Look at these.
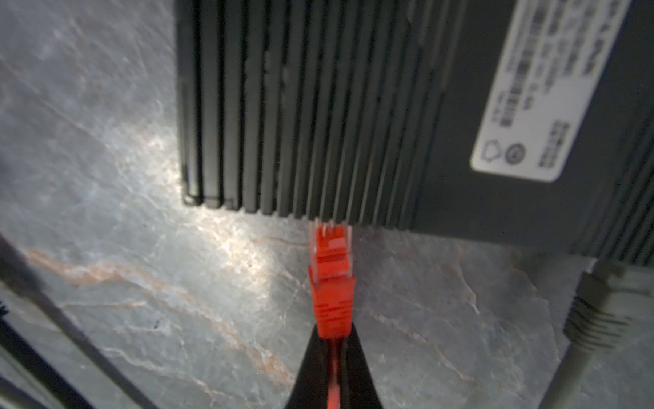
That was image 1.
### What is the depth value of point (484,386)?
Around 10.8 centimetres.

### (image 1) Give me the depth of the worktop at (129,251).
Roughly 8.9 centimetres from the viewpoint.

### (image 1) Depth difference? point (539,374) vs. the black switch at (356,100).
About 5.8 centimetres further away.

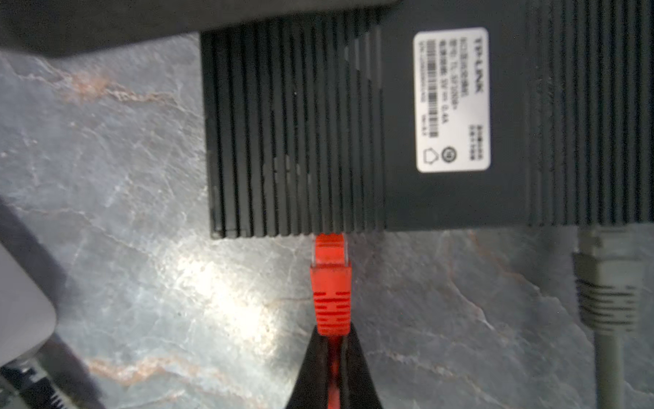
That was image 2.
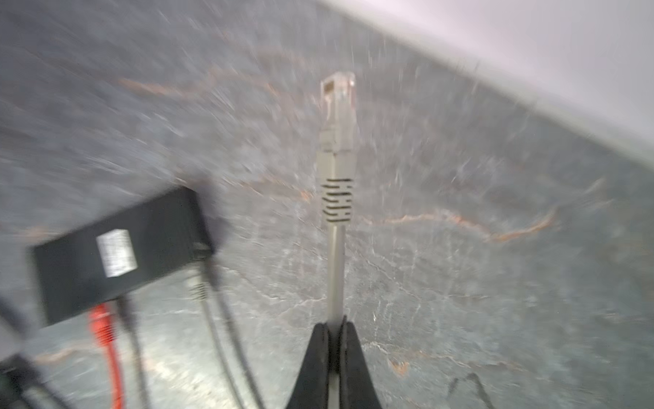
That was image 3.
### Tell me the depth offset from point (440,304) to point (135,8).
Roughly 4.0 centimetres farther from the camera.

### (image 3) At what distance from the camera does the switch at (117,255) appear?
22.9 centimetres or so.

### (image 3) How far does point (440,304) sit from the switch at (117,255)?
They're about 31.3 centimetres apart.

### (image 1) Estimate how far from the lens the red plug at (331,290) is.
Approximately 7.3 centimetres.

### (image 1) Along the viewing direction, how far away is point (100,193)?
Roughly 8.2 centimetres.

